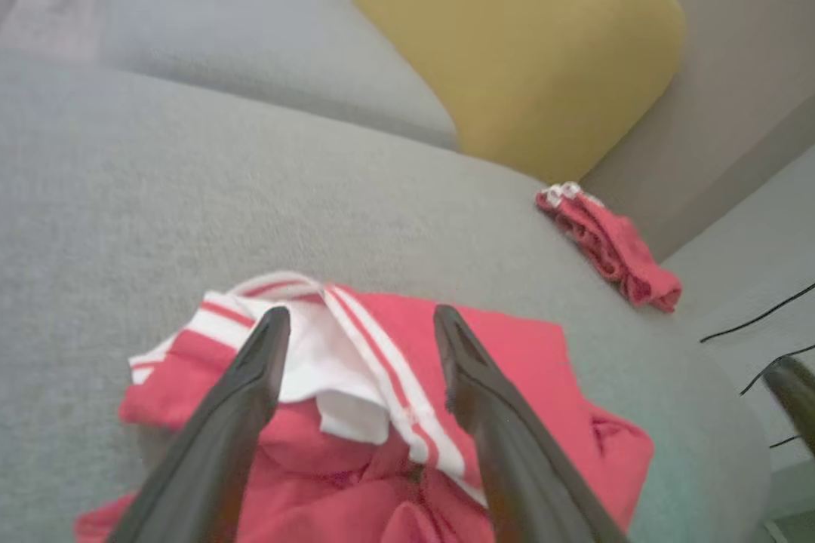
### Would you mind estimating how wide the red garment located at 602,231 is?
around 6.3cm

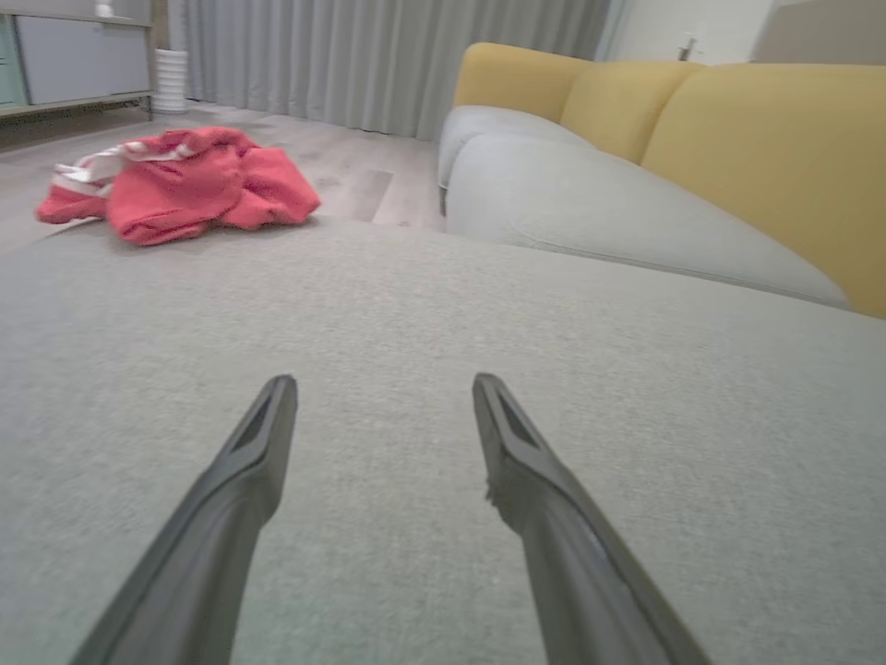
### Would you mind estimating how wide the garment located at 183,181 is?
around 8.0cm

